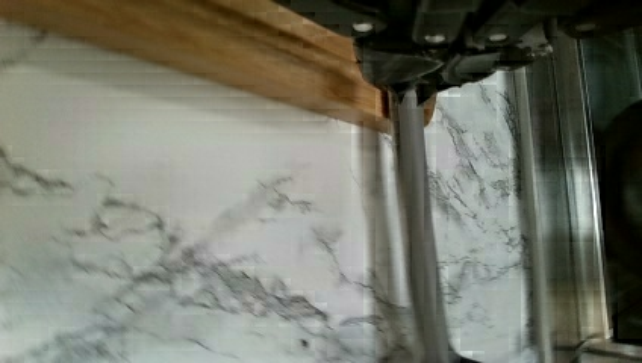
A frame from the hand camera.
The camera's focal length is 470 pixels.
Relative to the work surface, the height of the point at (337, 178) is 0 mm.
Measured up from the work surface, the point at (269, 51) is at 17 mm.
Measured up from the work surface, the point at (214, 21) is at 17 mm.
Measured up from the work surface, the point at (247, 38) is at 17 mm.
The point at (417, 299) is 33 mm above the work surface.
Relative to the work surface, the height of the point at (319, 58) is 18 mm.
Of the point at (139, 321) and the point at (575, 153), the point at (139, 321) is lower.
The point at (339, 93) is 18 mm above the work surface.
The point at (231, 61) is 17 mm above the work surface.
